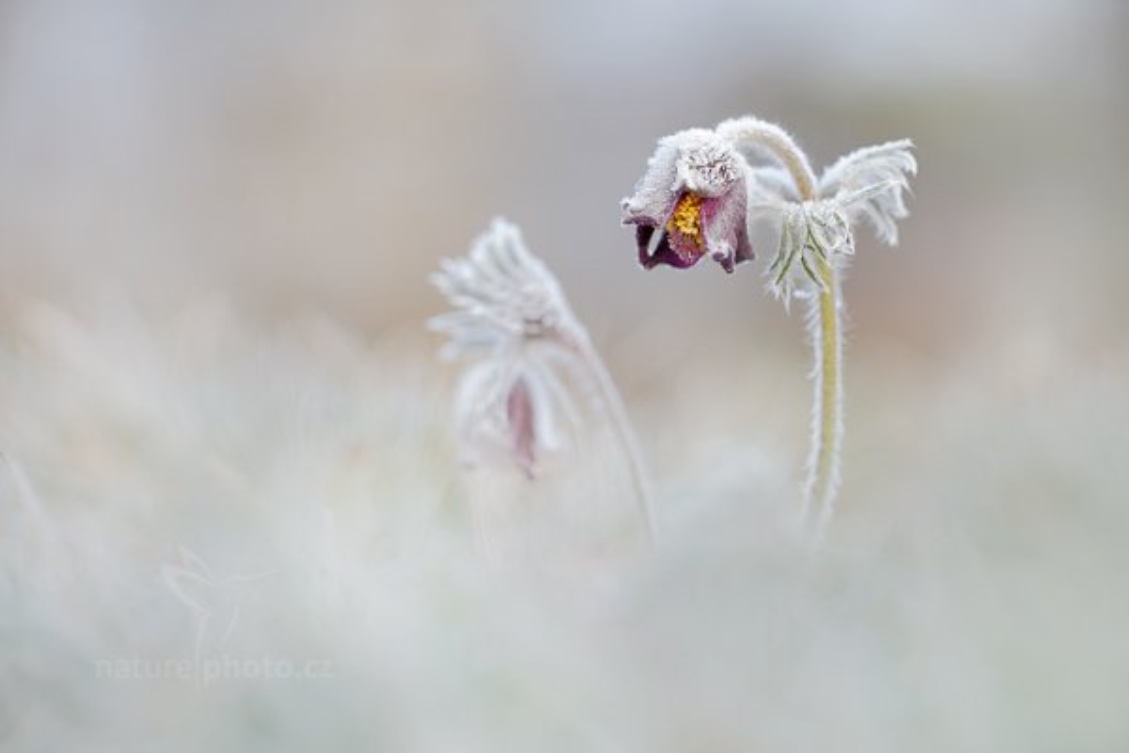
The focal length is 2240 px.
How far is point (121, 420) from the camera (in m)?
0.534
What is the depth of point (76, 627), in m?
0.358
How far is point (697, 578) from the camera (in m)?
0.337
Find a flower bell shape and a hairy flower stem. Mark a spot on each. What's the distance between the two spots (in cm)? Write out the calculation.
Flower bell shape: at (691, 204), depth ≈ 44.0 cm
Hairy flower stem: at (819, 337), depth ≈ 46.3 cm
Gap across the image ≈ 3.8 cm
Depth gap = 46.3 − 44.0 = 2.3 cm
Total distance = √(gap across the image² + depth gap²) = √(3.8² + 2.3²) = 4.4 cm
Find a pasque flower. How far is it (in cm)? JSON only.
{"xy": [806, 226], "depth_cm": 44.2}
